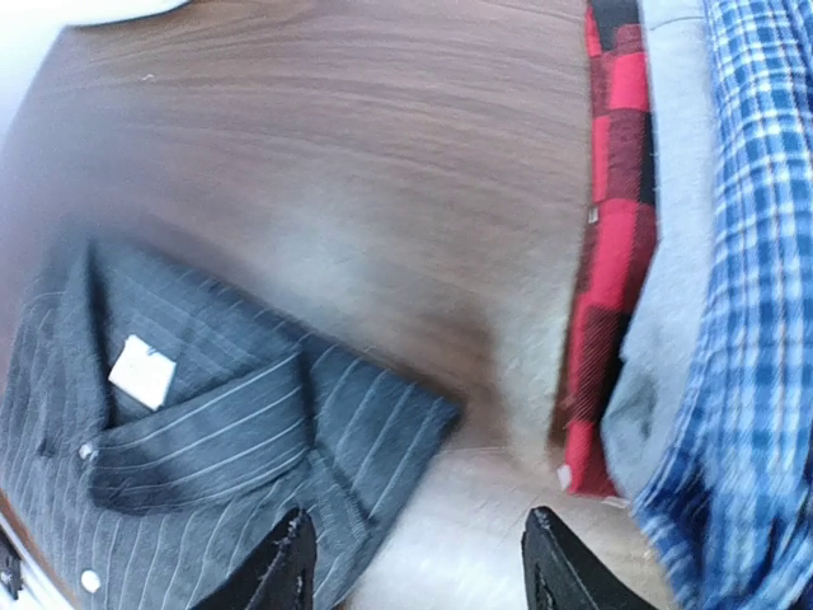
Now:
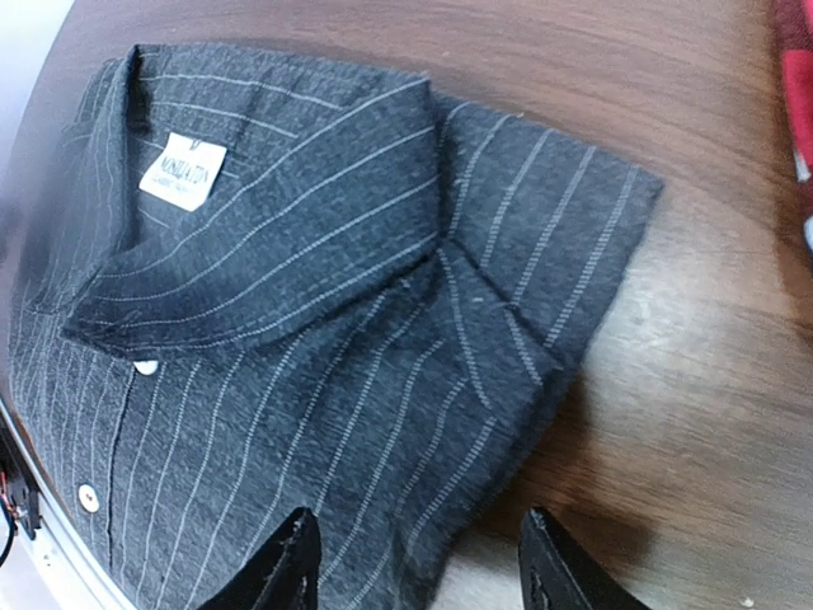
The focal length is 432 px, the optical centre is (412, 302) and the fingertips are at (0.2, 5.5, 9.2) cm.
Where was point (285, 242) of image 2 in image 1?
[219, 451]
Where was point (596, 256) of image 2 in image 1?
[401, 467]
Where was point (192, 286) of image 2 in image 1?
[163, 462]
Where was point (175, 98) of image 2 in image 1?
[130, 302]
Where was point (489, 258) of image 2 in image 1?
[336, 464]
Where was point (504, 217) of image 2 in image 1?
[346, 441]
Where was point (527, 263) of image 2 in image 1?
[358, 470]
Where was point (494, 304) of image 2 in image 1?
[340, 491]
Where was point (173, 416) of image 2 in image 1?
[156, 535]
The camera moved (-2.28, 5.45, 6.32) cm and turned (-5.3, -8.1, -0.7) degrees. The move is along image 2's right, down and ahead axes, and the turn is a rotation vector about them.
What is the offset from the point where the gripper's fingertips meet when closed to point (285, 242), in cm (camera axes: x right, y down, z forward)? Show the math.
Same point in image 1: (219, 451)
Lens distortion: too large to triangulate
Depth ≈ 9.4 cm
Right of the camera ≈ -2.9 cm
Down from the camera ≈ -1.4 cm
Offset = (right, down, depth) − fingertips = (-2.9, -1.4, 9.4) − (0.2, 5.5, 9.2) = (-3.1, -6.9, 0.2) cm
Would the fingertips close on that exact spot? no
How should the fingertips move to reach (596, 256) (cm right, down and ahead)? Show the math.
Same point in image 1: (401, 467)
Lens distortion: too large to triangulate
Depth ≈ 8.6 cm
Right of the camera ≈ 3.9 cm
Down from the camera ≈ -1.0 cm
Offset = (right, down, depth) − fingertips = (3.9, -1.0, 8.6) − (0.2, 5.5, 9.2) = (3.7, -6.5, -0.6) cm
Would the fingertips close on that exact spot? no
